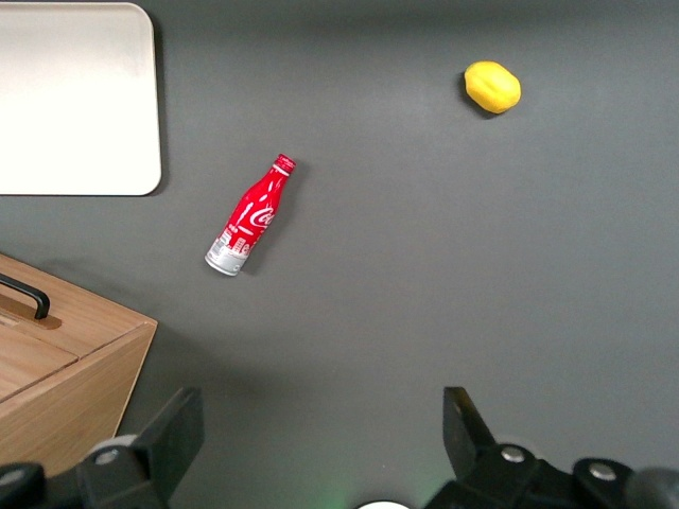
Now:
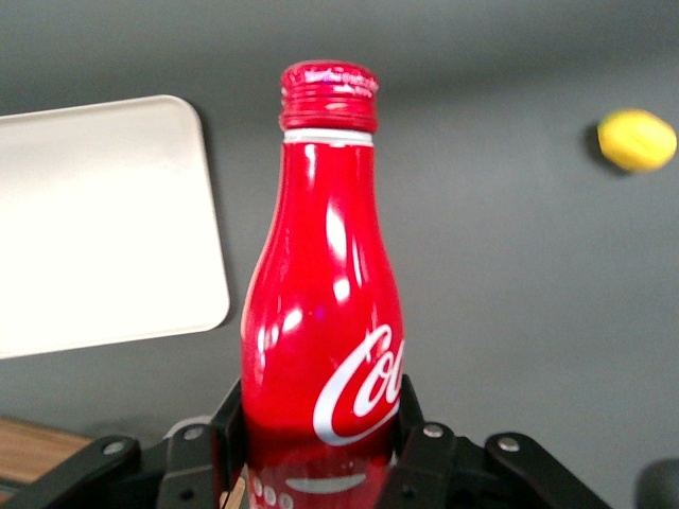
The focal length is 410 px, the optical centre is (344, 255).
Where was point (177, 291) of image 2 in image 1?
[122, 161]
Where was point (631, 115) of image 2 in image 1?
[485, 63]
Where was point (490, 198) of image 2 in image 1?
[376, 121]
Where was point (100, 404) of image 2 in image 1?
[53, 243]
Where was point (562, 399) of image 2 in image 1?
[417, 295]
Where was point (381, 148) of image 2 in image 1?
[294, 69]
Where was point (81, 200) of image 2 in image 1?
[56, 79]
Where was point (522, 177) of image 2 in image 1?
[404, 107]
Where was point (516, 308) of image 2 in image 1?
[387, 214]
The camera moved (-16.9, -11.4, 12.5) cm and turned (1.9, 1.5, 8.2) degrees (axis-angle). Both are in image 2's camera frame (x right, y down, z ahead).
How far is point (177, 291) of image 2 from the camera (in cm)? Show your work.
In image 1: (122, 161)
Lens distortion: small
Without the rotation = (122, 161) rotated by (-1.9, -1.5, -8.2) degrees = (99, 207)
Disparity in y = 207 - 291 = -84 px
Pixels from centre = 207 - 255 = -48 px
Depth = (focal length · move down - pixels from centre · move ahead) / disparity = (410 · (-11.4) - (-48) · 12.5) / (-84) = (-4674 - (-600)) / (-84) = -4074 / (-84) = 48.5 cm
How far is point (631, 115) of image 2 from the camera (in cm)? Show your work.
In image 1: (485, 63)
Lens distortion: small
Without the rotation = (485, 63) rotated by (-1.9, -1.5, -8.2) degrees = (444, 64)
Disparity in x = 444 - 631 = -187 px
Pixels from centre = 444 - 344 = 100 px
Depth = (focal length · move right - pixels from centre · move ahead) / disparity = (410 · (-16.9) - 100 · 12.5) / (-187) = (-6929 - 1250) / (-187) = -8179 / (-187) = 43.7 cm
